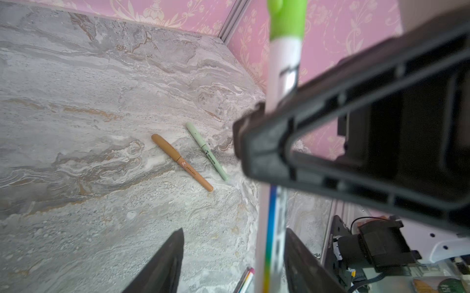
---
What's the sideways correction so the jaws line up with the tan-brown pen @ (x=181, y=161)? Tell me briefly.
About 9.0 centimeters to the left, I think.

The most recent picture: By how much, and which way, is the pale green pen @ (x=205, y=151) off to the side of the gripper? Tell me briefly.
Just about 5.5 centimeters to the left.

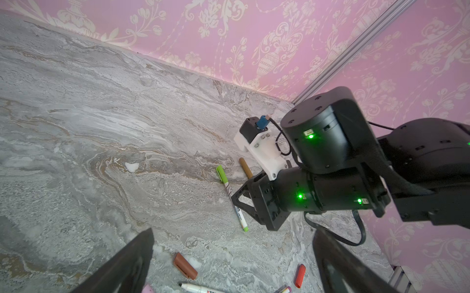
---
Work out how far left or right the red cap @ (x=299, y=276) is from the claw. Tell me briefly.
About 13.6 centimeters to the right.

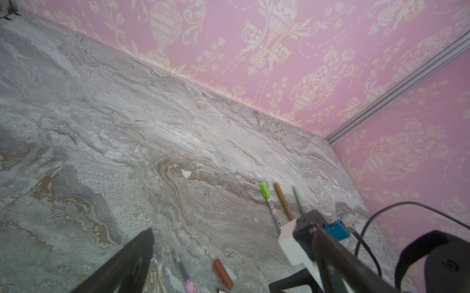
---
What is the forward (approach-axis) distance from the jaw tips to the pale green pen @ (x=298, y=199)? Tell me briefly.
The pale green pen @ (x=298, y=199): 28.1 centimeters.

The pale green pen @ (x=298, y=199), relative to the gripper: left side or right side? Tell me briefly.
Right, I think.

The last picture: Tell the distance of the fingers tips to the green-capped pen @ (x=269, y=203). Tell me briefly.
My estimate: 32.5 centimeters.

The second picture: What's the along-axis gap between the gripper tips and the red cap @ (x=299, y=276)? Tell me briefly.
I'd say 12.3 centimeters.

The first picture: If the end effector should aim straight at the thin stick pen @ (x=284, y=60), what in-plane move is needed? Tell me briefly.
Move the gripper 1.5 centimeters to the right and 8.7 centimeters up.

